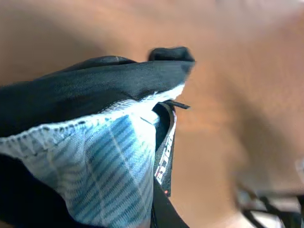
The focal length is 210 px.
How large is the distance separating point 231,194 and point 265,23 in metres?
0.454

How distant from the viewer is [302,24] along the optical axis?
69.6cm

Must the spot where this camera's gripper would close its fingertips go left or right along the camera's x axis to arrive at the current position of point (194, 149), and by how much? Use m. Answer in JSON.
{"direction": "right", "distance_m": 0.077}

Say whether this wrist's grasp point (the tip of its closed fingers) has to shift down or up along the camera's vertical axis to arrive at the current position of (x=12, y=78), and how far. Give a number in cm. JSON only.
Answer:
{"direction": "up", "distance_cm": 7.4}

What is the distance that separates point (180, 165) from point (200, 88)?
0.144 m

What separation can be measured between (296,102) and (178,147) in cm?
42.4

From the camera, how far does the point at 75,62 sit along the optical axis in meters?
0.260

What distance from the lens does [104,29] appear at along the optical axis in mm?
293

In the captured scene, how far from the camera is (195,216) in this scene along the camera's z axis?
12.40 inches

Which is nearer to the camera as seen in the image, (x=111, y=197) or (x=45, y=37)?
(x=111, y=197)

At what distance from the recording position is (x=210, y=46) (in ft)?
1.372

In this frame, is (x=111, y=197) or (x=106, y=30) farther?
(x=106, y=30)

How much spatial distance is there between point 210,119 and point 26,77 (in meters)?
0.296

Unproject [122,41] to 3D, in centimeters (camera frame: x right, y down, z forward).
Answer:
(-4.5, -10.9, 30.6)

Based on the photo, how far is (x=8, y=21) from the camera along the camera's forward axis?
0.739ft

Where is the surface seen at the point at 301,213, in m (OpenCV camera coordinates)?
(0.200, 0.133, 0.290)

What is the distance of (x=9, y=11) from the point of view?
0.228 m

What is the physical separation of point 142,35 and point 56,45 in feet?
0.446

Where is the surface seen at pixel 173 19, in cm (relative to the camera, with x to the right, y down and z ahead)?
(3.9, -17.1, 37.5)

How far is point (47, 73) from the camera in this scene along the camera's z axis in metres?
0.238

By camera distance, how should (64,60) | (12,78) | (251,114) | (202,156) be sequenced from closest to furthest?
(12,78) < (64,60) < (202,156) < (251,114)

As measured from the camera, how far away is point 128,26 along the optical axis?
0.318 meters

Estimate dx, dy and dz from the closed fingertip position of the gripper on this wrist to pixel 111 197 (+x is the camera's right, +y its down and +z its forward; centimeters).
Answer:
(-0.5, -0.5, -2.5)

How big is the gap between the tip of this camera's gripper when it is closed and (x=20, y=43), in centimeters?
22.9

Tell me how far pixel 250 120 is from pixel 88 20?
363 mm

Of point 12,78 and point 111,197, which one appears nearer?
point 111,197

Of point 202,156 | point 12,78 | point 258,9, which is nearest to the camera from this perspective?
point 12,78
